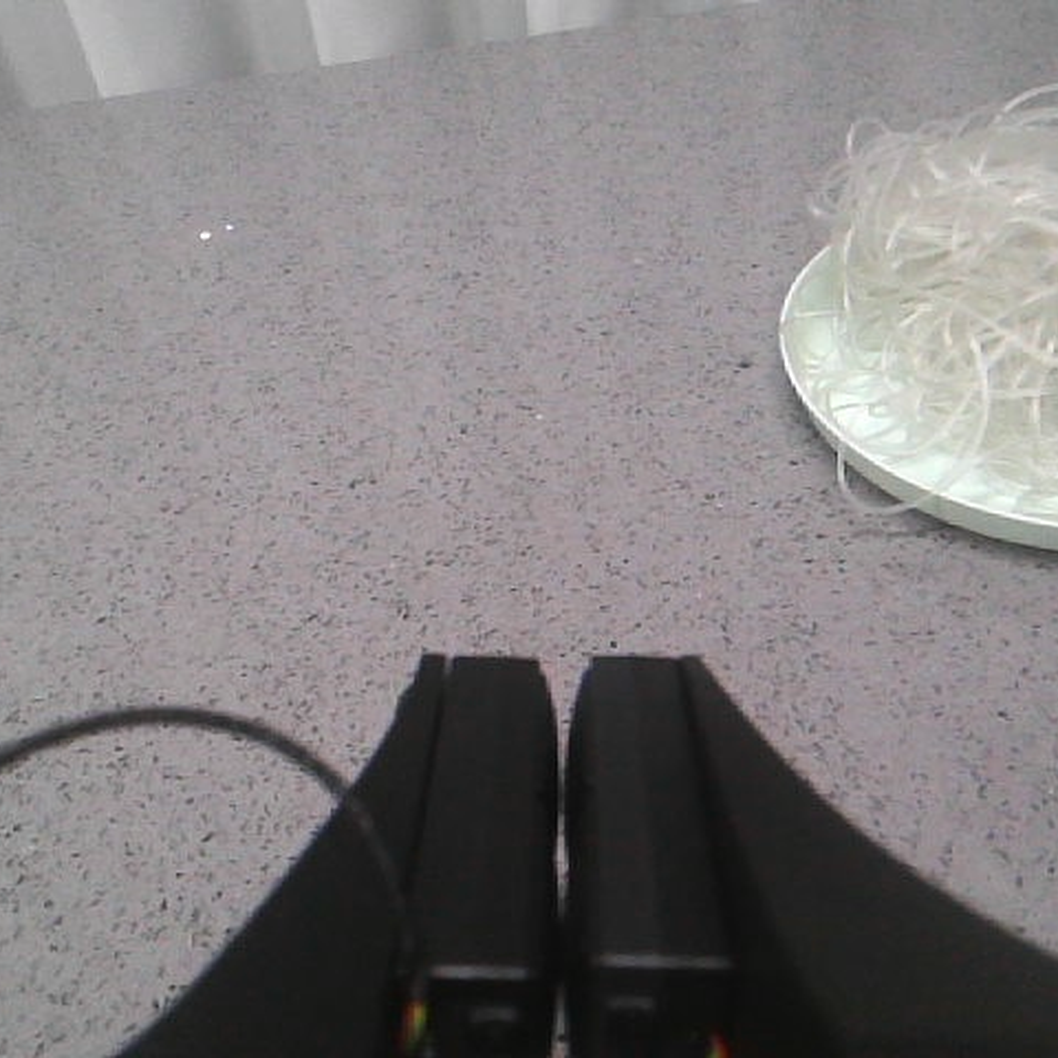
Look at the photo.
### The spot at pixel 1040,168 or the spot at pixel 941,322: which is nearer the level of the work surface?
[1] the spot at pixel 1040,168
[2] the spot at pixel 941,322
[2] the spot at pixel 941,322

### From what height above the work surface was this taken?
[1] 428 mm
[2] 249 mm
[2] 249 mm

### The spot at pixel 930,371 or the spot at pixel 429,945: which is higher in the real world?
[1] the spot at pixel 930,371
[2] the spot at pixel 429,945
[2] the spot at pixel 429,945

